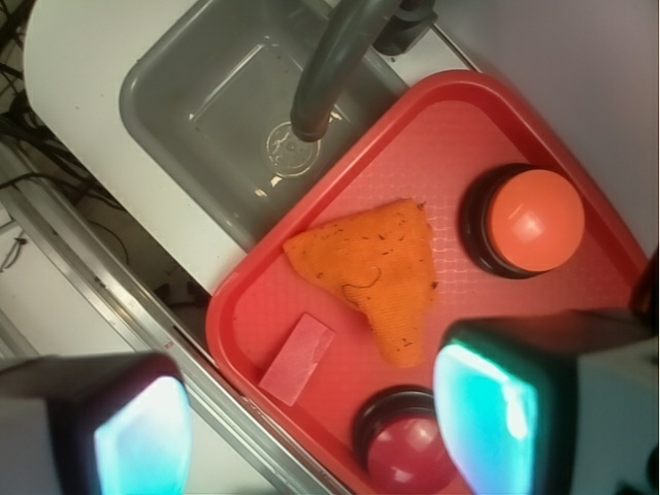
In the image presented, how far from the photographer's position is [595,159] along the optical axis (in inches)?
9.14

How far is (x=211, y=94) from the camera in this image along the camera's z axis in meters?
0.273

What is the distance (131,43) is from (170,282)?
0.195m

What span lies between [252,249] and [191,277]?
55 millimetres

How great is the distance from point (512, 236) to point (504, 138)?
0.277ft

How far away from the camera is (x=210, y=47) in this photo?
26.1 cm

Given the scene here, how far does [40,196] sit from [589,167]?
17.07 inches

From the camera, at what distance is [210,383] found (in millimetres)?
262

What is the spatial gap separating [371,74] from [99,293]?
10.78 inches

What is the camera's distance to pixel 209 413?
0.264m

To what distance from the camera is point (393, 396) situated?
26.4 centimetres

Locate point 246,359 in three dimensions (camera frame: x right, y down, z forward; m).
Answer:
(-0.053, 0.085, 0.268)

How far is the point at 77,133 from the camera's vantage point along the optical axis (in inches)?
10.29

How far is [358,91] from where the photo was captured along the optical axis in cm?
26.2

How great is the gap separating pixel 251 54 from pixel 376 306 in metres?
0.222

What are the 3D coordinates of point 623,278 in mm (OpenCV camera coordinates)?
(265, 23, 268)

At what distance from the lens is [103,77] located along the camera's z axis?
259mm

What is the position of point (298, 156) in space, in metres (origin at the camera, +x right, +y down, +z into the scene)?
(-0.012, -0.076, 0.268)
